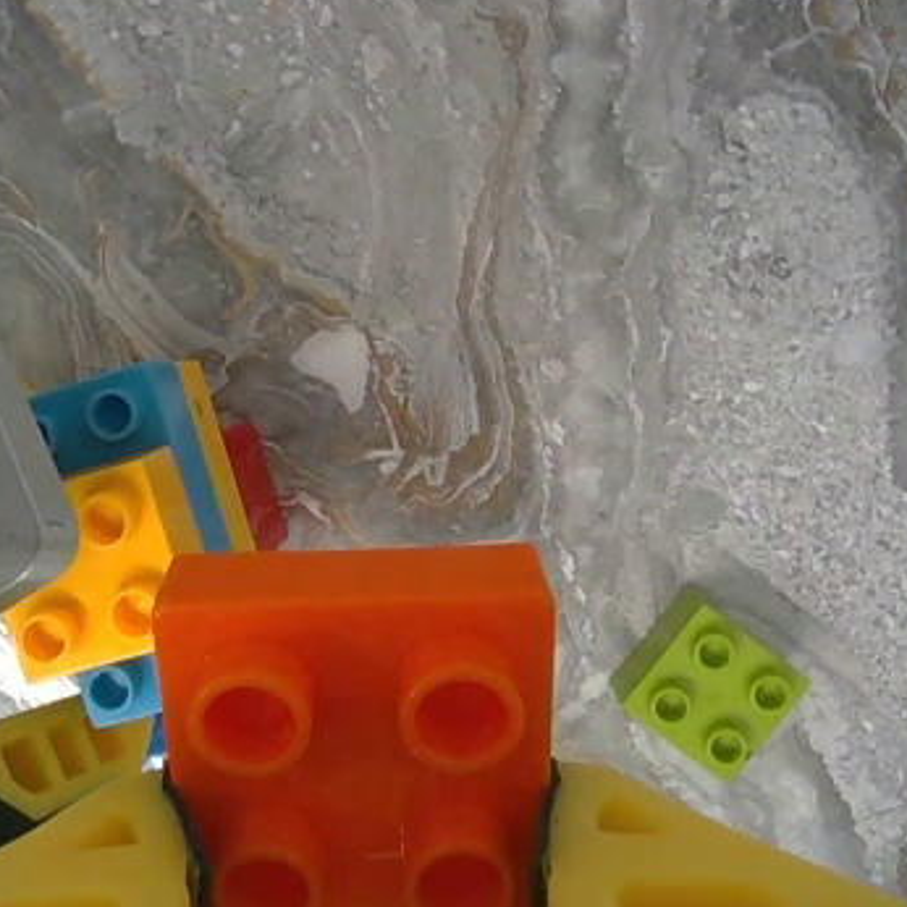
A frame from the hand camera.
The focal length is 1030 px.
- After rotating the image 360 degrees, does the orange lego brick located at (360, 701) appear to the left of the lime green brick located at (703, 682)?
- yes
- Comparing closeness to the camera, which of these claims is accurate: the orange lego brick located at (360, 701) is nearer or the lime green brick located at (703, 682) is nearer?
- the orange lego brick is nearer
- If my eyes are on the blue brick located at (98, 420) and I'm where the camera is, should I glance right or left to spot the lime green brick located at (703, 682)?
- right
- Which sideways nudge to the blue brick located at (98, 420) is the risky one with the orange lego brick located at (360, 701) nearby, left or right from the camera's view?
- right
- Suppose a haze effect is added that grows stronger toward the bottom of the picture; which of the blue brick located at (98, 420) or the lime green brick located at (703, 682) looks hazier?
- the lime green brick
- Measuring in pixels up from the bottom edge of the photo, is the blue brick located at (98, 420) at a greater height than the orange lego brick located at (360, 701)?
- yes
